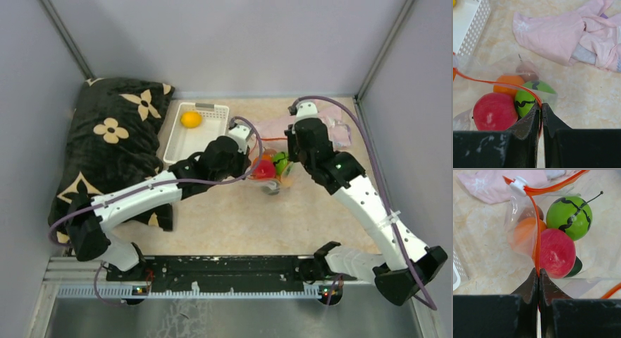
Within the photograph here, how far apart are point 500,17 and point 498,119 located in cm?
37.2

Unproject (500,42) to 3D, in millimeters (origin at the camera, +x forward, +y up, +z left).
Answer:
(452, 136, 117)

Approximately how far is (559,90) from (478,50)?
0.937 ft

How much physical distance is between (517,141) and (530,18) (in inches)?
19.33

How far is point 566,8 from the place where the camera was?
48.1cm

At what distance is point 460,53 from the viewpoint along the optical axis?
36.5 cm

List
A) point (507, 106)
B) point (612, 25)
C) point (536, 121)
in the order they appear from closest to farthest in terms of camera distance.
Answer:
point (536, 121) < point (507, 106) < point (612, 25)

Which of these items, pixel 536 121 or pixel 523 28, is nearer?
pixel 536 121

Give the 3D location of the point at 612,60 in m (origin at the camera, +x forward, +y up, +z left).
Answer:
(0.390, 0.068, -0.222)

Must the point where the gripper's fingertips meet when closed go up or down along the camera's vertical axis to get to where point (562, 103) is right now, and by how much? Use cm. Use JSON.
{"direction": "down", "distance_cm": 3.7}

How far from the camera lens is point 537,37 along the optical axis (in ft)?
1.326

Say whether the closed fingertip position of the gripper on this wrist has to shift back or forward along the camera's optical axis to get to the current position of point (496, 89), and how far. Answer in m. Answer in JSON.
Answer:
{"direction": "forward", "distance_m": 0.147}

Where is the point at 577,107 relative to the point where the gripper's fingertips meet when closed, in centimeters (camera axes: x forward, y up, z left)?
(26.5, -5.0, -12.0)

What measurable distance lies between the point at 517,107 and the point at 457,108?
0.240 meters

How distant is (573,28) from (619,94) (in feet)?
0.832

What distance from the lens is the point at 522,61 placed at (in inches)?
17.34

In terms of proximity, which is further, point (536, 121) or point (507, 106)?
point (507, 106)

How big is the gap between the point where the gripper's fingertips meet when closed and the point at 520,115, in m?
0.140

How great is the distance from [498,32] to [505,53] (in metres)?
0.078

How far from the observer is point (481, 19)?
422 millimetres

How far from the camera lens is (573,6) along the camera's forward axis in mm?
484

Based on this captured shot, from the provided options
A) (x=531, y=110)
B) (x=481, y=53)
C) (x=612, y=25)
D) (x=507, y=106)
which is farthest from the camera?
(x=481, y=53)

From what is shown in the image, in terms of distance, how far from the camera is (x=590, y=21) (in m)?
0.403

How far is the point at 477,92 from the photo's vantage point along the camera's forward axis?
419 mm

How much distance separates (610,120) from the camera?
1.333 feet

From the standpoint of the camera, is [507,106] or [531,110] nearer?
[531,110]

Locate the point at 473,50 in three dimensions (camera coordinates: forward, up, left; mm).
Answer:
(433, 103, 196)
